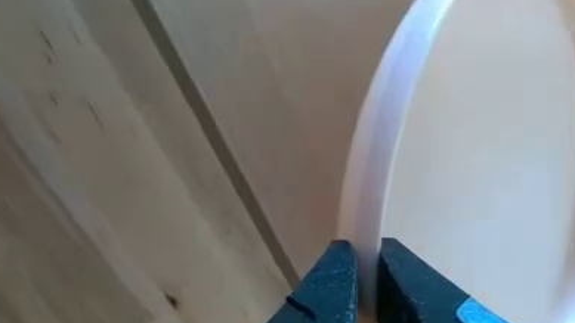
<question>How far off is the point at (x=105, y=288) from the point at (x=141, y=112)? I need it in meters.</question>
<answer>0.101</answer>
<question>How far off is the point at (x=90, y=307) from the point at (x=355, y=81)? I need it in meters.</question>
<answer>0.203</answer>
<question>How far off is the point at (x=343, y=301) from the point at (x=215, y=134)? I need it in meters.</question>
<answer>0.078</answer>
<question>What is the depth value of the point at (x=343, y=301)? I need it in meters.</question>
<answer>0.073</answer>
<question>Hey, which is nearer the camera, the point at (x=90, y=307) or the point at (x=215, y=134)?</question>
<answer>point at (x=215, y=134)</answer>
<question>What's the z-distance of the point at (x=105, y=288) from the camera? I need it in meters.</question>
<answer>0.274</answer>
